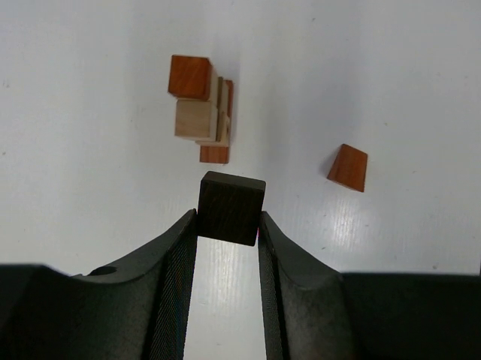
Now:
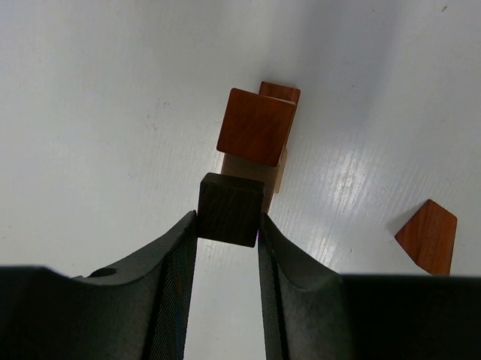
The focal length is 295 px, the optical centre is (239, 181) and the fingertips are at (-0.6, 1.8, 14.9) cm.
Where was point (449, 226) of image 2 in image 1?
[360, 159]
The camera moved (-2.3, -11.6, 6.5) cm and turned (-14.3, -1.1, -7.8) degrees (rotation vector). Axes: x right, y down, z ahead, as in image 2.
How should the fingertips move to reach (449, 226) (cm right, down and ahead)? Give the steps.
In image 1: (360, 159)
Lens distortion: small
Corrected for the turn = (360, 159) rotated by (14.3, 1.1, 7.8) degrees = (379, 100)
Disparity in y = 100 − 226 = -126 px
Pixels from centre = 100 − 181 = -81 px
Depth = (focal length × move down − pixels from centre × move ahead) / disparity = (295 × (-11.6) − (-81) × 6.5) / (-126) = (-3422 − (-526.5)) / (-126) = -2895.5 / (-126) = 23.0 cm
Right of the camera ≈ 16.6 cm
Down from the camera ≈ 3.5 cm
Offset = (right, down, depth) − fingertips = (16.6, 3.5, 23.0) − (-0.6, 1.8, 14.9) = (17.2, 1.7, 8.1) cm
Would closing now pinch that exact spot? no
